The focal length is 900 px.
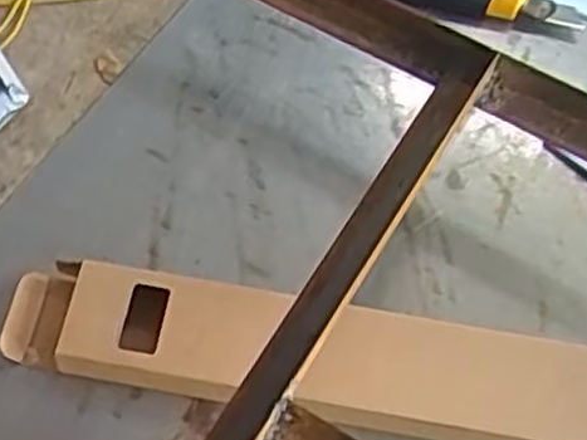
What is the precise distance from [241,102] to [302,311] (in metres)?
0.210

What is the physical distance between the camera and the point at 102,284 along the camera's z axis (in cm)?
51.1

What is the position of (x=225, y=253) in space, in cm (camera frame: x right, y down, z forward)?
(-4.2, 2.1, 55.8)

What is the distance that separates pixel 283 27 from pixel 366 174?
0.127 m

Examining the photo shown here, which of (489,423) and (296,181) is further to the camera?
(296,181)

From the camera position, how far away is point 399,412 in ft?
1.600

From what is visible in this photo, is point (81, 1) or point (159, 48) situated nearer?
point (159, 48)

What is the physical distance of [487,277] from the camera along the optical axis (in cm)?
55.6

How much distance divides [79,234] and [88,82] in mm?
1017

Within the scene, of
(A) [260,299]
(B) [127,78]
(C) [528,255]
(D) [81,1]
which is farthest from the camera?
(D) [81,1]

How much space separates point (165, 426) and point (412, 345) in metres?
0.145

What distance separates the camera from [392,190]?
0.477 meters

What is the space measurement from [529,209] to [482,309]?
0.245 ft

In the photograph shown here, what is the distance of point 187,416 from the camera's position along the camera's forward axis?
1.656 ft

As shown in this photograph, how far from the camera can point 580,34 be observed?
0.634 metres

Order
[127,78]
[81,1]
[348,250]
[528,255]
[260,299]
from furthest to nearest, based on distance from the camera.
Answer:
[81,1] > [127,78] > [528,255] > [260,299] > [348,250]

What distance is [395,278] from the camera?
0.548 m

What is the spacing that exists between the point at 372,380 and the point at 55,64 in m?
1.191

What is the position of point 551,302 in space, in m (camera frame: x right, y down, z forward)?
(0.158, 0.050, 0.555)

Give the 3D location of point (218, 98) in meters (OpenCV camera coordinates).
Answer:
(-0.052, -0.083, 0.615)

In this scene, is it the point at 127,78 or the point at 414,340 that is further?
the point at 127,78

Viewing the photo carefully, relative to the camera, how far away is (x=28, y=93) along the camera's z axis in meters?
1.490

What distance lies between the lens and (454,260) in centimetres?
55.8
